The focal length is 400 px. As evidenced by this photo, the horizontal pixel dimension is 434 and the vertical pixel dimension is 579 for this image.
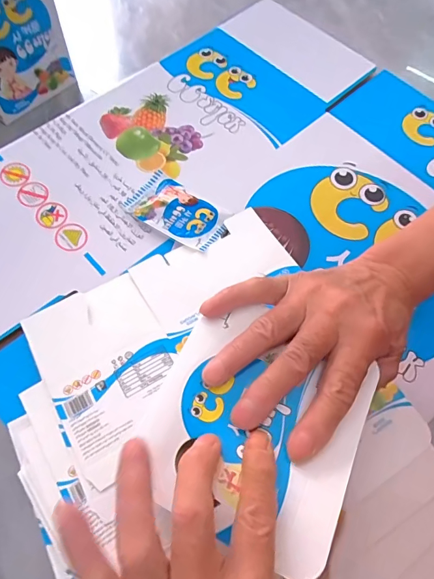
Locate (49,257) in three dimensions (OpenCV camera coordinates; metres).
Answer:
(-0.165, -0.032, 0.395)

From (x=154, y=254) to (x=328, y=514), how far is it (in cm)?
25.8

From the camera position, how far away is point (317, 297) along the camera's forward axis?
10.33 inches

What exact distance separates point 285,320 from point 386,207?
24.7cm

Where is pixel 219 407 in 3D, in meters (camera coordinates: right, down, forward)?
(0.001, 0.074, 0.251)

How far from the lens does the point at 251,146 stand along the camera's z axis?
460mm

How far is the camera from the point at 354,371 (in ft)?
0.79

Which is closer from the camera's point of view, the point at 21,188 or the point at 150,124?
the point at 21,188

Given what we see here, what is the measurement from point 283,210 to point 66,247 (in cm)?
22.6

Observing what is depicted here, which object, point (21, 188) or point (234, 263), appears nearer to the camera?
point (234, 263)

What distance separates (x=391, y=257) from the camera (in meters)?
0.30

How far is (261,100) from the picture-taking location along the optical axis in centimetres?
48.8

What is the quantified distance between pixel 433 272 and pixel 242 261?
0.16 meters

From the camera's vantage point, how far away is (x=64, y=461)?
298 millimetres

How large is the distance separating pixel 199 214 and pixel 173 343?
0.453 ft

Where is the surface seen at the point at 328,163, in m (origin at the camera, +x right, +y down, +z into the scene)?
(0.126, -0.143, 0.453)

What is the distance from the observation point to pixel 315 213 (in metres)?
0.43

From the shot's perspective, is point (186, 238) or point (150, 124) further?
point (150, 124)

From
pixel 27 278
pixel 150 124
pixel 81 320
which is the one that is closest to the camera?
pixel 81 320

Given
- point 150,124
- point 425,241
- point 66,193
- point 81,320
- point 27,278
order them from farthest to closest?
point 150,124 → point 66,193 → point 27,278 → point 81,320 → point 425,241

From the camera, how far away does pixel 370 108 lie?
481 mm

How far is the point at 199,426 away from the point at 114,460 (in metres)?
0.09

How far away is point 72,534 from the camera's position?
0.632ft
